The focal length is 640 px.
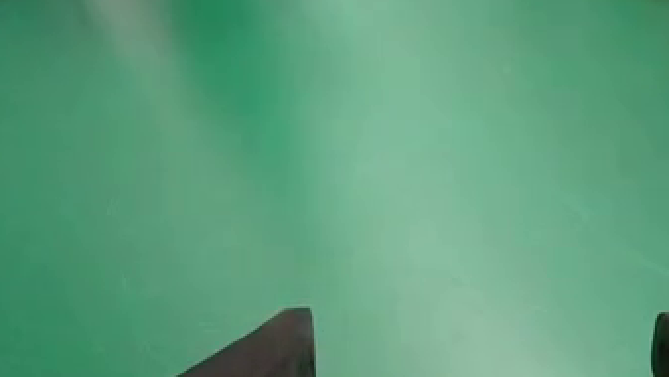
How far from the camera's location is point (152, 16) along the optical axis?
1.243 feet

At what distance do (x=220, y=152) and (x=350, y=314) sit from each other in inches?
4.17

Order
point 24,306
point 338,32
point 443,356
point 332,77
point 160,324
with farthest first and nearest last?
point 338,32
point 332,77
point 24,306
point 160,324
point 443,356

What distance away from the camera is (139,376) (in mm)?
209

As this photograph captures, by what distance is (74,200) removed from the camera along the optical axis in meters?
0.28

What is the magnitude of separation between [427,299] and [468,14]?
0.559 feet

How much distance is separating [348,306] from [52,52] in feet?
0.82

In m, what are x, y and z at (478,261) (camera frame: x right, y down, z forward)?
(0.049, 0.025, 0.210)

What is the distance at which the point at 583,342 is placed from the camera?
18.0 centimetres

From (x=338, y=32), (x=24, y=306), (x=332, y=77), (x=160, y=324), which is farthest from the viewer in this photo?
(x=338, y=32)

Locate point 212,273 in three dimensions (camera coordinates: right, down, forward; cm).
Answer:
(-4.2, 3.0, 23.3)

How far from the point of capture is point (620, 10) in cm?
29.4

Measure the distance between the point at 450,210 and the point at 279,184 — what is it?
70 mm

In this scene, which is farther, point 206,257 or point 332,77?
point 332,77

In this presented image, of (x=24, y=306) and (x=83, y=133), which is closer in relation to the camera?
(x=24, y=306)

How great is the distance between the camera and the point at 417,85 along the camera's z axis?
0.28 metres

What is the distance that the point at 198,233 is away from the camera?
0.25 m

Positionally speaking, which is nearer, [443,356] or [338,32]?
[443,356]

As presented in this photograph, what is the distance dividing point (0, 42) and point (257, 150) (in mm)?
201

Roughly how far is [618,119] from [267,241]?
0.474 ft

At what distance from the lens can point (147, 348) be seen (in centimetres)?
21.6

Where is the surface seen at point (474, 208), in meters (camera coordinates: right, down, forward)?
(0.051, 0.007, 0.227)

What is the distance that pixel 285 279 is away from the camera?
22.4cm
